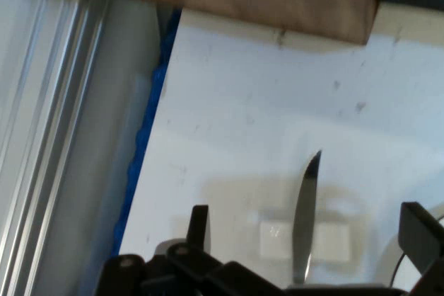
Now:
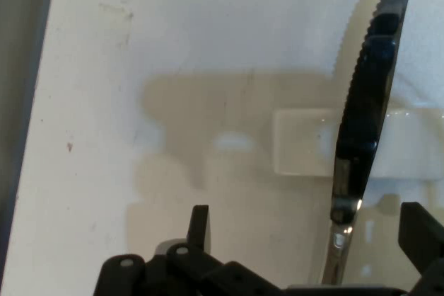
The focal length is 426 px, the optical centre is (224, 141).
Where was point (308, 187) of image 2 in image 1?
[280, 265]
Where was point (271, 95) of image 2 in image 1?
[258, 210]
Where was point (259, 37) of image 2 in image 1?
[252, 179]
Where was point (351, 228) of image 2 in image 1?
hidden
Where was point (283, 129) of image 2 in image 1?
[264, 230]
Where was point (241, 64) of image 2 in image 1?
[242, 193]
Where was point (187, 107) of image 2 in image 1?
[212, 216]
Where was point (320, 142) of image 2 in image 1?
[284, 238]
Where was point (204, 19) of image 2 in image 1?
[223, 169]
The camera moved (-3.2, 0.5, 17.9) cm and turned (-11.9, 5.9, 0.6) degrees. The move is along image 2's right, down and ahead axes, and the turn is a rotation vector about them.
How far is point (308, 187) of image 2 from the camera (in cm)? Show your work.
In image 1: (280, 265)
Lens distortion: small
Corrected for the turn = (280, 265) rotated by (11.9, -5.9, -0.6) degrees = (235, 172)
Parallax in x = 235 - 308 = -73 px
Pixels from centre = 235 - 224 = 11 px
Depth = (focal length × move right - pixels from centre × move ahead) / parallax = (426 × (-3.2) - 11 × 17.9) / (-73) = (-1363.2 - 196.9) / (-73) = -1560.1 / (-73) = 21.4 cm
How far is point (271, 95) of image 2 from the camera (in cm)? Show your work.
In image 1: (258, 210)
Lens distortion: small
Corrected for the turn = (258, 210) rotated by (11.9, -5.9, -0.6) degrees = (214, 121)
Parallax in x = 214 - 271 = -57 px
Pixels from centre = 214 - 224 = -10 px
Depth = (focal length × move right - pixels from centre × move ahead) / parallax = (426 × (-3.2) - (-10) × 17.9) / (-57) = (-1363.2 - (-179)) / (-57) = -1184.2 / (-57) = 20.8 cm
